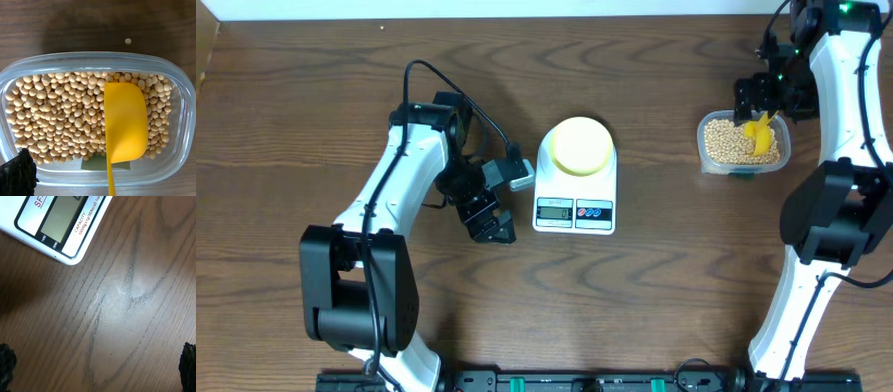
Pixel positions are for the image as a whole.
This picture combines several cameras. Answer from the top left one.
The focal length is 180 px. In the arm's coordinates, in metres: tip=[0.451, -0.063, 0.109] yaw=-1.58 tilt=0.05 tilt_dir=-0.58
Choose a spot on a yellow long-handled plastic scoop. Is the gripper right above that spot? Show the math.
Yellow long-handled plastic scoop: pixel (125, 119)
Going straight down, the gripper lands at: (114, 124)
Offset right in the image: about 0.008 m
Offset up in the image: about 0.003 m
Image right, in the arm's axes = (cos(yaw), sin(yaw)) = (cos(-1.58), sin(-1.58)) = (-0.009, -1.000)
Image up, in the arm's axes = (-sin(yaw), cos(yaw)) = (1.000, -0.009)
Move = offset right * image right + offset up * image up = 0.008 * (-0.009, -1.000) + 0.003 * (1.000, -0.009) = (0.003, -0.008) m
Goal = tip + move = (0.451, -0.063) + (0.003, -0.008) = (0.454, -0.071) m
Length of the move = sqrt(0.003^2 + (-0.008)^2) = 0.009 m
Lined up (within 0.02 m)? 0.009 < 0.02, so yes
